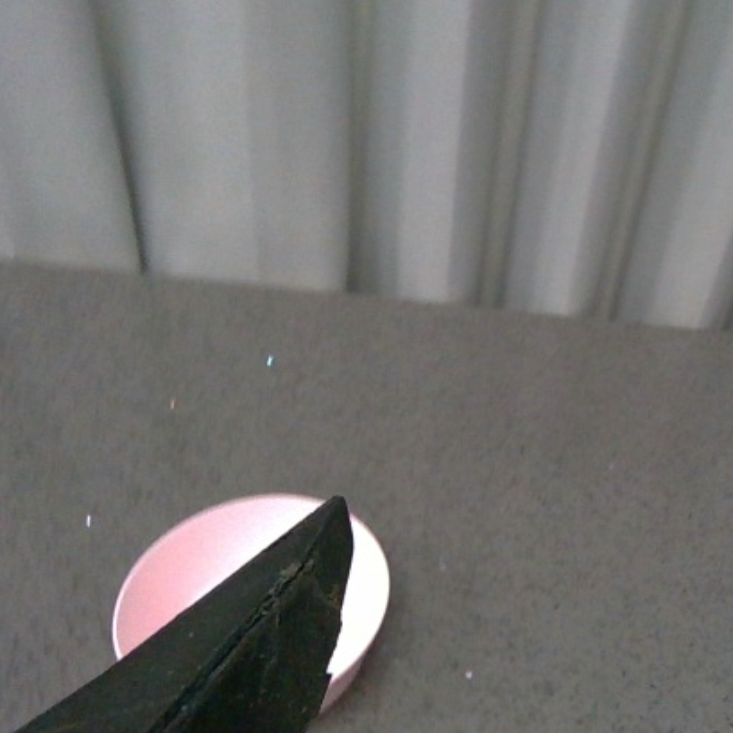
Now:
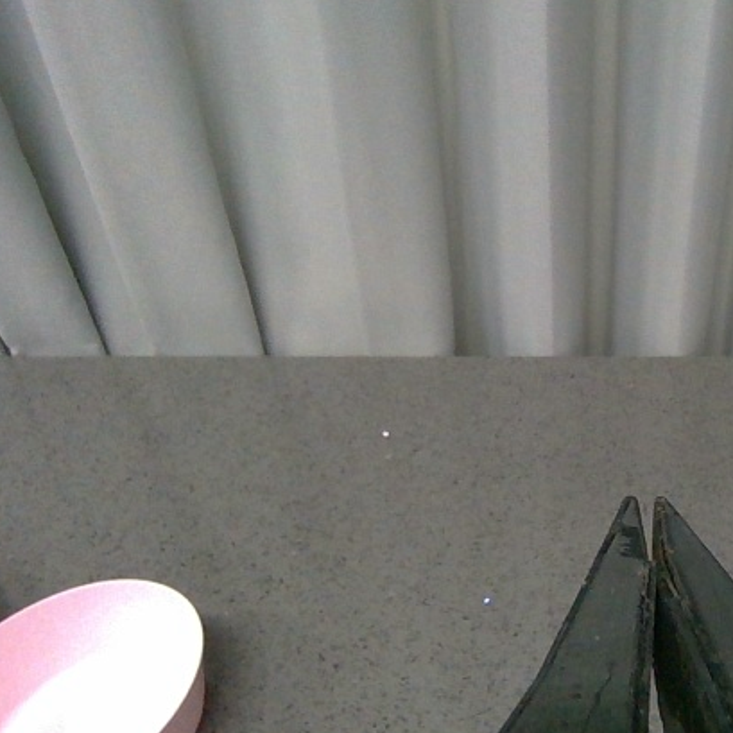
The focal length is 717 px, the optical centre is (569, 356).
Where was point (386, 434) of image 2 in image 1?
[270, 361]
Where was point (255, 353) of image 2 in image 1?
[132, 268]
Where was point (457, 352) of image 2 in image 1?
[350, 289]
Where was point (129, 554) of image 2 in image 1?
out of view
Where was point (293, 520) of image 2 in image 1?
[166, 436]
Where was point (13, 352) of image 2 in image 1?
out of view
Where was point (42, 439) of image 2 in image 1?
out of view
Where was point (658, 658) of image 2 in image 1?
on the gripper
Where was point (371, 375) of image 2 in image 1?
[258, 303]
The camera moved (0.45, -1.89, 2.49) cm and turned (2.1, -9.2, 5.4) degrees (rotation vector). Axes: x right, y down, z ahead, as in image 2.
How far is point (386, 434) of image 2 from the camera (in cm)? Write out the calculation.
Match in image 1: (270, 361)
Lens distortion: small
Without the rotation = (270, 361) rotated by (-2.1, 9.2, -5.4) degrees = (400, 408)
Shift in y = 408 - 434 = -26 px
Pixels from centre = 408 - 356 = 52 px
Depth = (focal length × move down - pixels from centre × move ahead) / shift = (717 × (-1.89) - 52 × 2.49) / (-26) = (-1355.13 - 129.48) / (-26) = -1484.61 / (-26) = 57.1 cm
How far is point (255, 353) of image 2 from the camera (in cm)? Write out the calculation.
Match in image 1: (132, 268)
Lens distortion: small
Without the rotation = (132, 268) rotated by (-2.1, 9.2, -5.4) degrees = (273, 333)
Shift in y = 333 - 353 = -20 px
Pixels from centre = 333 - 356 = -23 px
Depth = (focal length × move down - pixels from centre × move ahead) / shift = (717 × (-1.89) - (-23) × 2.49) / (-20) = (-1355.13 - (-57.27)) / (-20) = -1297.86 / (-20) = 64.9 cm
